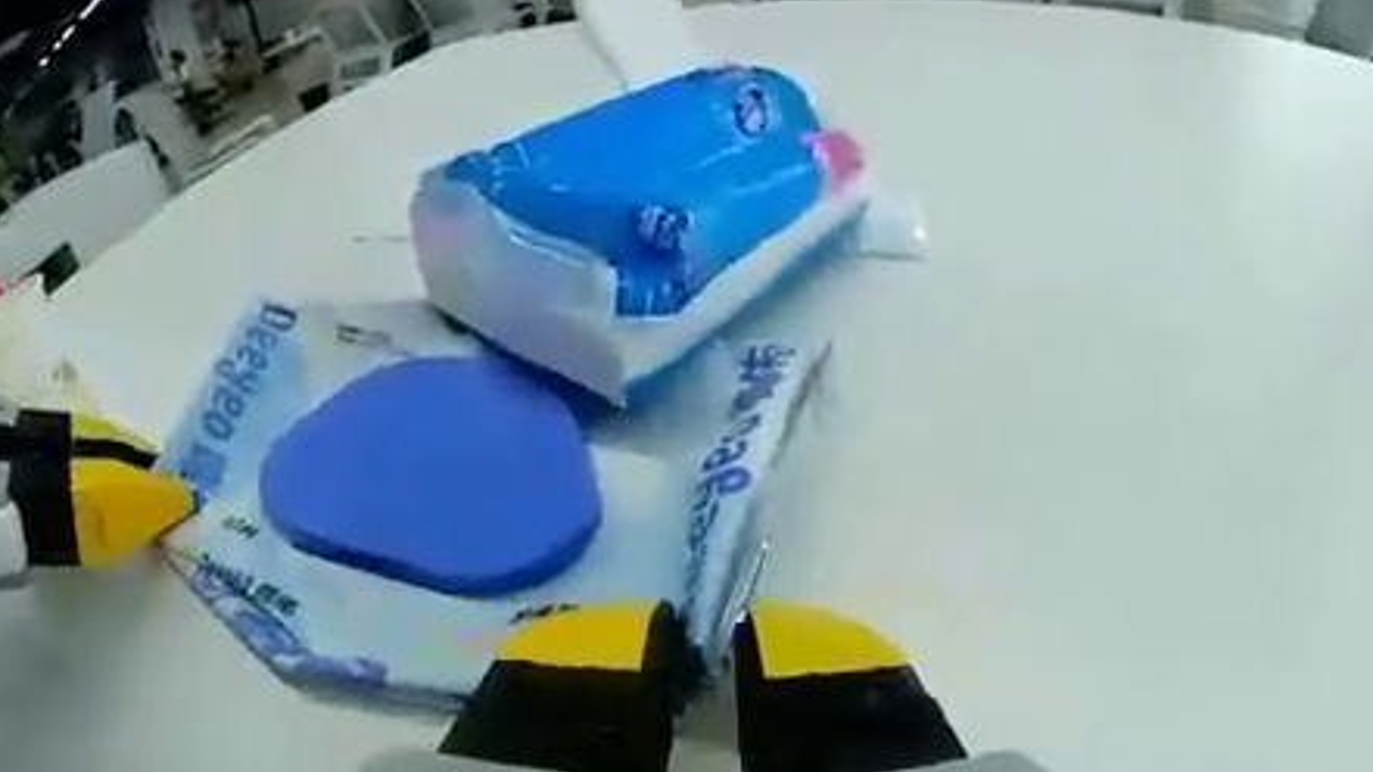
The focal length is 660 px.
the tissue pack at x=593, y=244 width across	7.5cm
